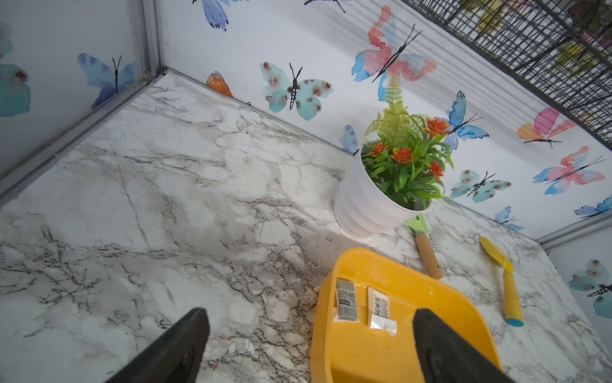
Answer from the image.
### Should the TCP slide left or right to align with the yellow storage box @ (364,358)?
right

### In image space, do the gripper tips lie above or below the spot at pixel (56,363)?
above

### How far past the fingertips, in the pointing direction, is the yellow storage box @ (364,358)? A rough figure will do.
4 inches

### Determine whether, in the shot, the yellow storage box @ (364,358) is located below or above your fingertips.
below

